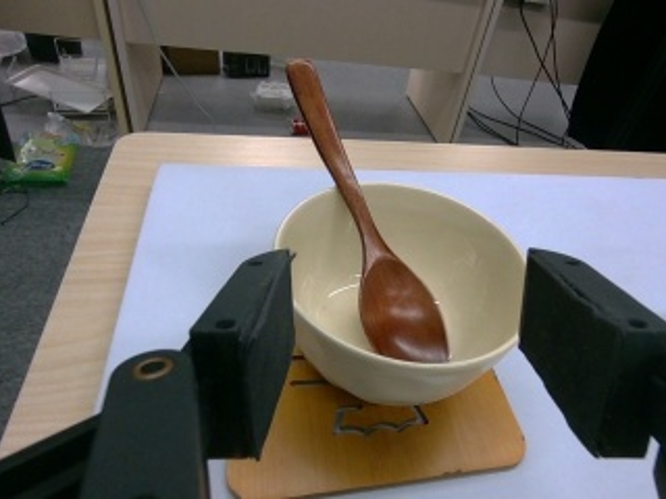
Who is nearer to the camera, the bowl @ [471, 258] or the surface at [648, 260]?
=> The closer one is the bowl @ [471, 258].
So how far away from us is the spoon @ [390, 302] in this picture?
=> It's about 21.9 centimeters away.
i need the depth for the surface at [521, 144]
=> I'd say 199.4 centimeters.
